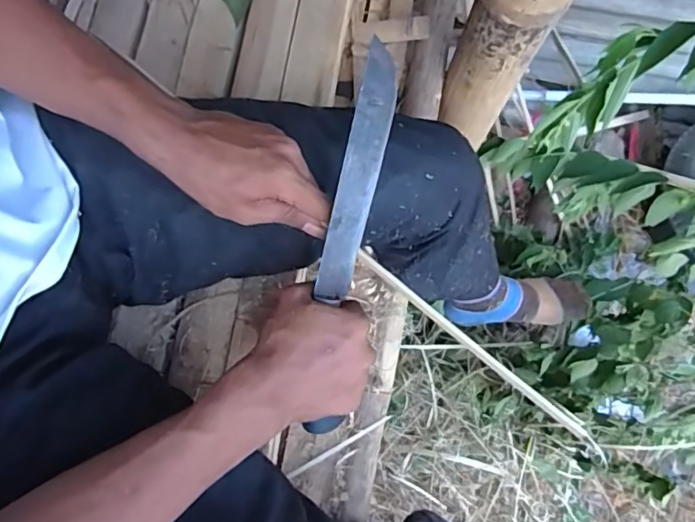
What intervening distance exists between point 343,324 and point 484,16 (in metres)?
0.329

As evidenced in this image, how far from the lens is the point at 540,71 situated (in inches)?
54.72

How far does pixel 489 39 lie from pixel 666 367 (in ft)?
1.638

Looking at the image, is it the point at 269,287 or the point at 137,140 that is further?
the point at 269,287

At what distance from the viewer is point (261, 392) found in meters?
0.375

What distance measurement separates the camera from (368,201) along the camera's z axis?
0.403 meters

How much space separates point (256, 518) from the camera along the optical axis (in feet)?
1.295

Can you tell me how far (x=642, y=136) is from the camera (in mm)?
1513

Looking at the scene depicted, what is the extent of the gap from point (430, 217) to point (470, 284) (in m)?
0.211

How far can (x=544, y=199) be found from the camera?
132.1 cm

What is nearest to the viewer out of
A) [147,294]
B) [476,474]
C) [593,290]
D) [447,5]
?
[147,294]

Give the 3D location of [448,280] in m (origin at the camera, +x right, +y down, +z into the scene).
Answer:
(0.114, 0.022, 0.613)

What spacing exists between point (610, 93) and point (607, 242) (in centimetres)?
78.8

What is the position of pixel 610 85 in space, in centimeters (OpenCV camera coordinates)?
(28.2, -18.9, 58.5)

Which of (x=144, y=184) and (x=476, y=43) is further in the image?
(x=476, y=43)

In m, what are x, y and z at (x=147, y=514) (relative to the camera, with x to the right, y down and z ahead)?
(-0.119, 0.151, 0.324)

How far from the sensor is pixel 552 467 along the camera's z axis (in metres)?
1.101

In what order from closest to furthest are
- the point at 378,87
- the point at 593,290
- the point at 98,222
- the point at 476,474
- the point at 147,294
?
the point at 378,87 → the point at 98,222 → the point at 147,294 → the point at 593,290 → the point at 476,474

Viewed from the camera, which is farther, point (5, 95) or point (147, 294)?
point (147, 294)

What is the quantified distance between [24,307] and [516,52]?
0.483m

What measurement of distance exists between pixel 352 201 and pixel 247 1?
0.331m

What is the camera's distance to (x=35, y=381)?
38.1cm

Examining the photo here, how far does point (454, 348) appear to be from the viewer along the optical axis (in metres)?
1.093
